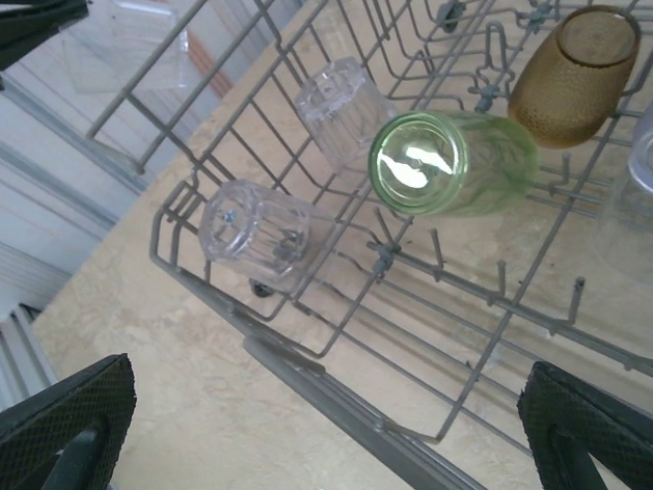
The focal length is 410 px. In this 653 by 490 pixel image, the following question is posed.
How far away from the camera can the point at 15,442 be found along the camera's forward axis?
0.06m

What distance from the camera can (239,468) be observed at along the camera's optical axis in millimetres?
356

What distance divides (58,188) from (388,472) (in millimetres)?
588

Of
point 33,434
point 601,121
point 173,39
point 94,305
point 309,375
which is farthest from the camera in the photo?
point 94,305

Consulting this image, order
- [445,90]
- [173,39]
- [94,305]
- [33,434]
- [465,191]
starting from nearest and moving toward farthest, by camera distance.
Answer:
[33,434] → [465,191] → [173,39] → [445,90] → [94,305]

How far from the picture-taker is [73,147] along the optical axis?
0.59 metres

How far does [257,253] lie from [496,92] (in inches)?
10.66

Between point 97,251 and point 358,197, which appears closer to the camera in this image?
point 358,197

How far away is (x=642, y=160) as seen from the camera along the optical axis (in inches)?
8.60

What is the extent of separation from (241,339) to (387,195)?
0.809ft

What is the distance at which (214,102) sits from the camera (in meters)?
0.71

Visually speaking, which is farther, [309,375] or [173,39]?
[173,39]

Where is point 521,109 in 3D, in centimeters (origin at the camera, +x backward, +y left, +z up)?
(-31.8, -15.3, 10.6)

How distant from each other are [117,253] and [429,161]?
0.50m

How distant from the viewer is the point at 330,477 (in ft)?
1.06

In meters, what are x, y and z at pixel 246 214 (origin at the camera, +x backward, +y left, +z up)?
(-0.304, 0.059, 0.023)

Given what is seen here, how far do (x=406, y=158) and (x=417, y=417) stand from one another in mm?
202

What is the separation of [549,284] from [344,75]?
237mm

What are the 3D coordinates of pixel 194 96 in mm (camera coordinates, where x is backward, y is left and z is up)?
(-288, 94, 106)

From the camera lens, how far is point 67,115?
0.57 m

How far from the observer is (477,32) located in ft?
1.49

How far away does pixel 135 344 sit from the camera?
1.574 ft

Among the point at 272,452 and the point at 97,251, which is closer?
the point at 272,452
